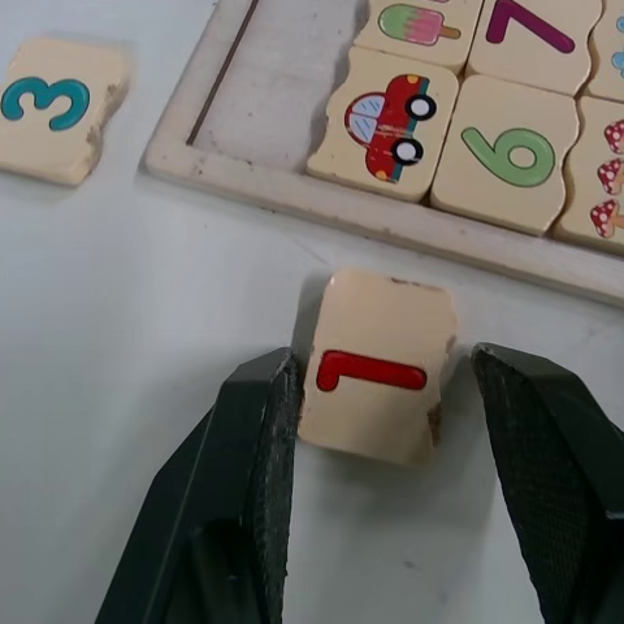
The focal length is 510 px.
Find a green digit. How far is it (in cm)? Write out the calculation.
Pixel: (493, 156)
Edge pixels: (475, 157), (553, 159)
Size in pixels = √((553 − 475)² + (159 − 157)²) = 78 px
Physical size ≈ 1.7 cm
Depth = focal length × physical size / size in pixels = 510 × 1.7 / 78 = 11.1 cm
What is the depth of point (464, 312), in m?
0.107
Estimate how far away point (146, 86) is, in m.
0.123
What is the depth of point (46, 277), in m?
0.109
